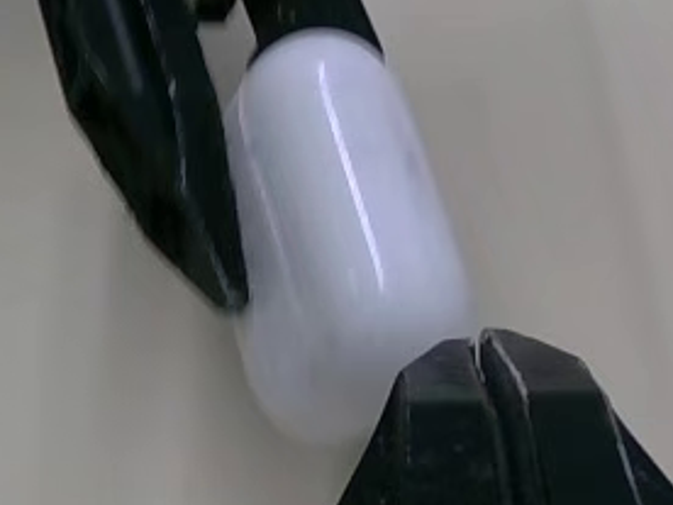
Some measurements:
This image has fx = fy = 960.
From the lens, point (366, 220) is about 12.8 centimetres away.
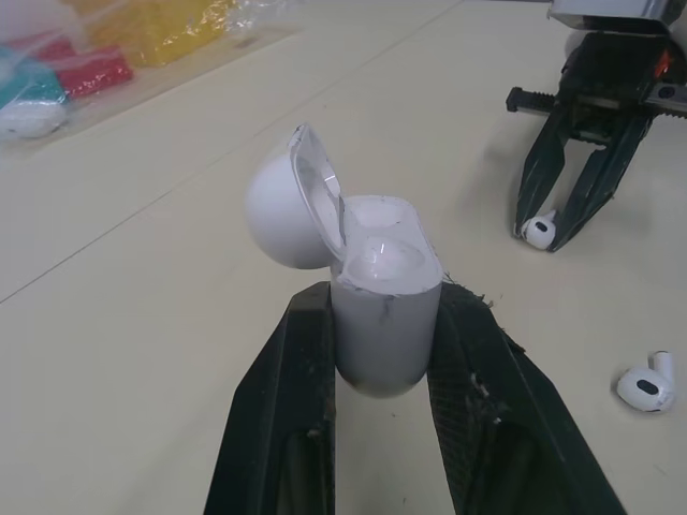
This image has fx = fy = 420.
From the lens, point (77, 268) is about 24.5 centimetres away.
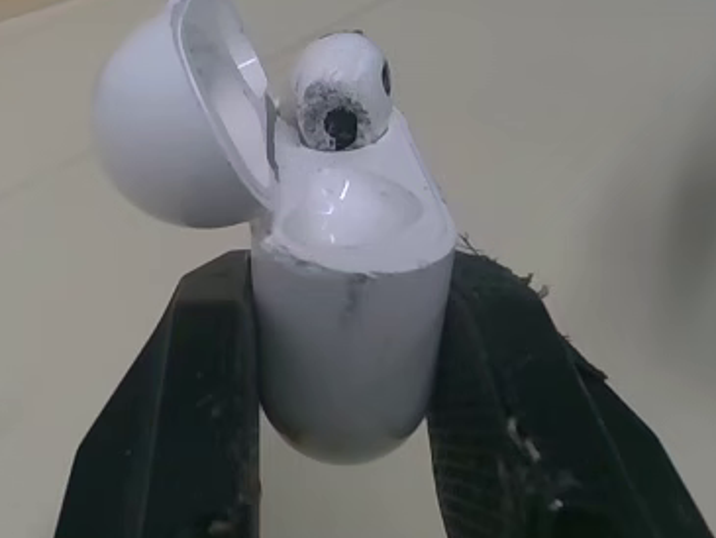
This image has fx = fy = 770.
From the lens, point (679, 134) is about 37.7 centimetres away.
